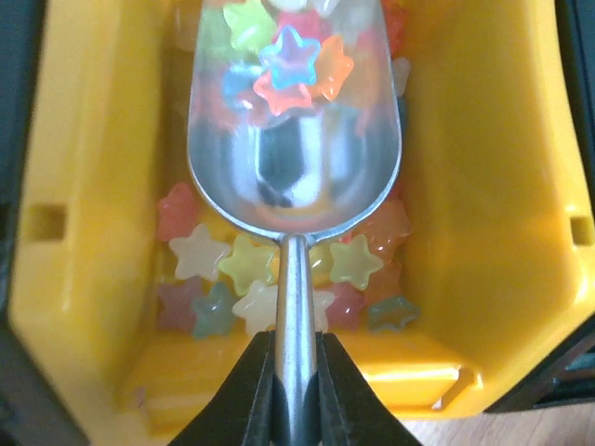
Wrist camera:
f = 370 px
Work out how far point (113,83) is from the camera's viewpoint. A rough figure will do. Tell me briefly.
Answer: The range from the camera to point (113,83) is 3 in.
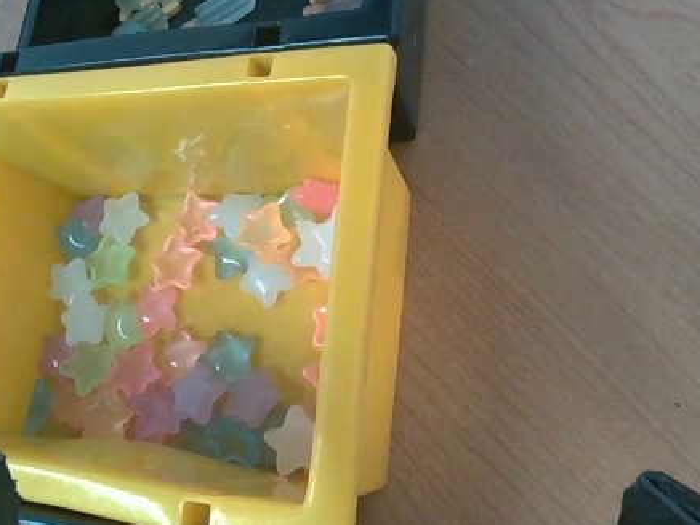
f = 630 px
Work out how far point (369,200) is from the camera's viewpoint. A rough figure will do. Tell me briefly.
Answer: The range from the camera to point (369,200) is 6 in.
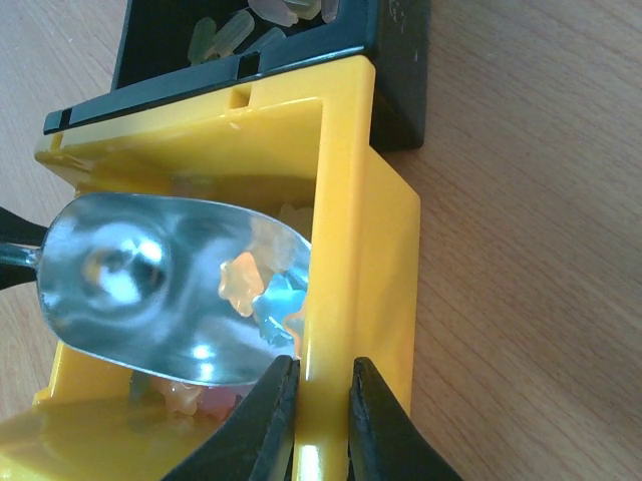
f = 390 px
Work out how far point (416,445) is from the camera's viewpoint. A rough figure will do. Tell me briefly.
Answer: The range from the camera to point (416,445) is 2 in.
